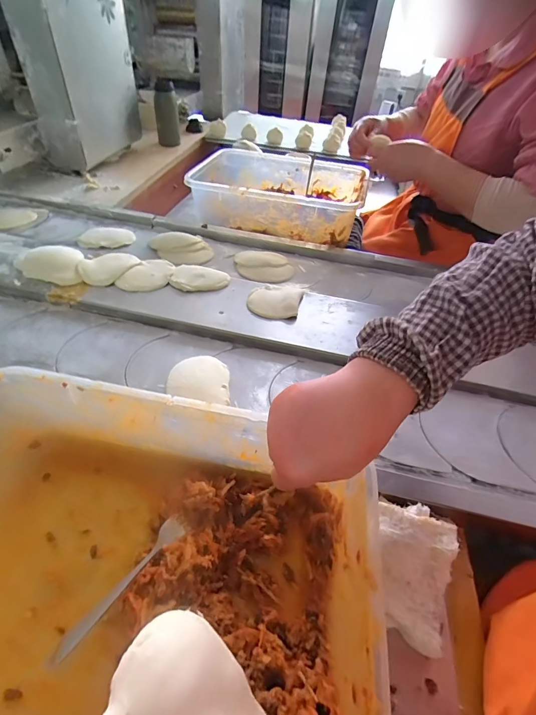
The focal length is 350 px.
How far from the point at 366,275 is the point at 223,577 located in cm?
58.2

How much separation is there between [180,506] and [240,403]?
139 millimetres

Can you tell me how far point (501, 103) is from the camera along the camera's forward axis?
2.188 feet

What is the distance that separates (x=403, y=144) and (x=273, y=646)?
33.90 inches

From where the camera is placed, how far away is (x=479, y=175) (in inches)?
25.99

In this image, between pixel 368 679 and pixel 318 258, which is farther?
pixel 318 258

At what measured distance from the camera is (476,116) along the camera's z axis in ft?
2.289

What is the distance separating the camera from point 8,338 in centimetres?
49.7

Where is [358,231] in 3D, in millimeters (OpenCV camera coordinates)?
(228, -318, 878)

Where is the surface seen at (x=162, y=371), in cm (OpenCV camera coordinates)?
(-14.4, 1.9, 47.5)

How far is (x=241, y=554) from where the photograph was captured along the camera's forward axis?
34.2 centimetres

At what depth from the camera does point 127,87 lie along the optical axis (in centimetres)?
94.5

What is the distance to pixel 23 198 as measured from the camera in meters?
0.798

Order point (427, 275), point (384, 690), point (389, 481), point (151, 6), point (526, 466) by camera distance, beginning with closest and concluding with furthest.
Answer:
1. point (384, 690)
2. point (389, 481)
3. point (526, 466)
4. point (427, 275)
5. point (151, 6)

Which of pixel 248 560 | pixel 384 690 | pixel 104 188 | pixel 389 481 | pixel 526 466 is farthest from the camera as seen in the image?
pixel 104 188

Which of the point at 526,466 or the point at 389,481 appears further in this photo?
the point at 526,466

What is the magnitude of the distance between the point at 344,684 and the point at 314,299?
18.94 inches

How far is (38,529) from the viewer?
0.358 m

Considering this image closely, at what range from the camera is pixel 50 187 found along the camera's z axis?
833mm

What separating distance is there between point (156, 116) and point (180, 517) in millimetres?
1212

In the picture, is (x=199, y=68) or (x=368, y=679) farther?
(x=199, y=68)

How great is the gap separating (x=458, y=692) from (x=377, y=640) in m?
0.165

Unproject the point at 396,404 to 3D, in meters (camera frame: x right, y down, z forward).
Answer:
(0.089, 0.032, 0.241)
